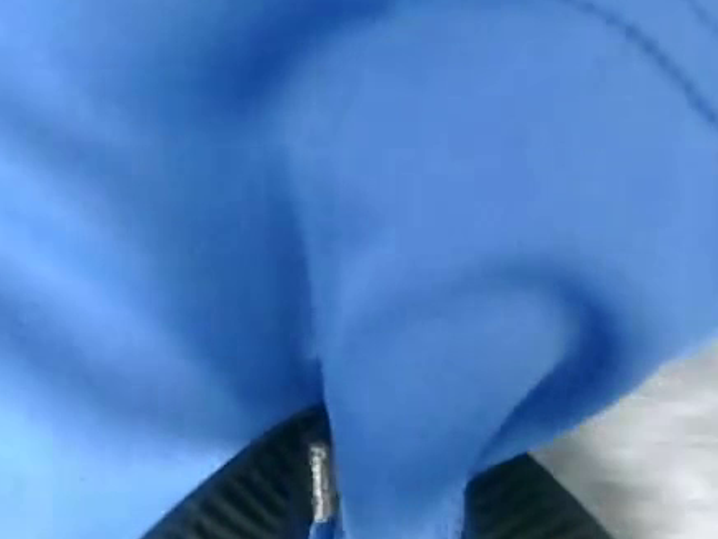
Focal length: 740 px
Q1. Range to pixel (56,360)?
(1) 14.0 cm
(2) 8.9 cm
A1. 1

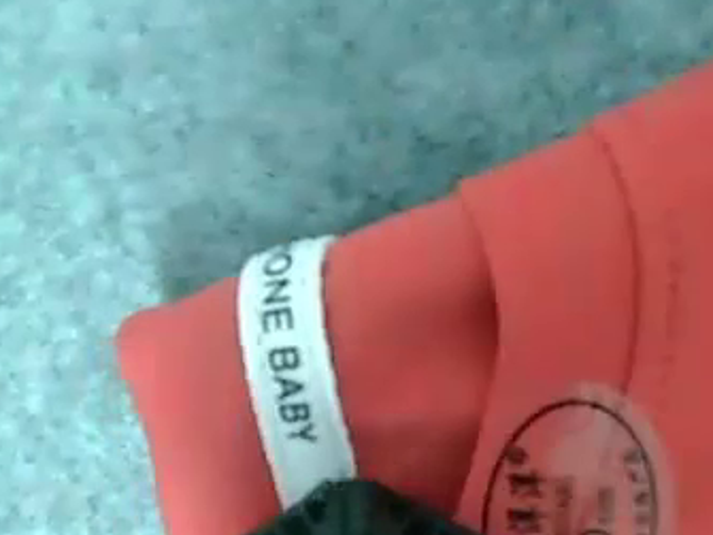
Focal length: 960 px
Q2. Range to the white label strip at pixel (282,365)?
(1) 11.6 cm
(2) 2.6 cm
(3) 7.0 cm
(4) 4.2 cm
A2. 1

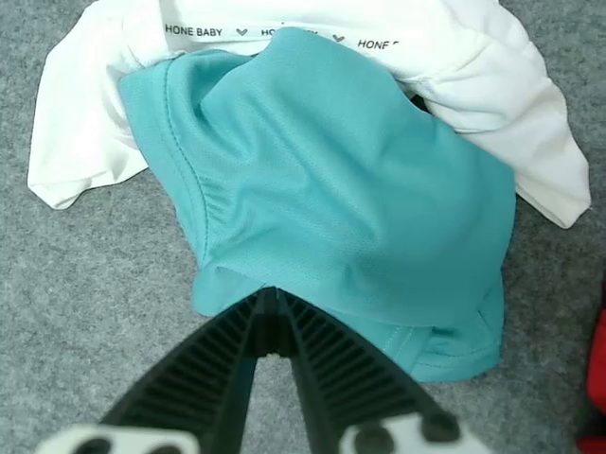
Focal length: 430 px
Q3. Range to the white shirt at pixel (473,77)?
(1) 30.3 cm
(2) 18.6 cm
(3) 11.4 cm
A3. 2

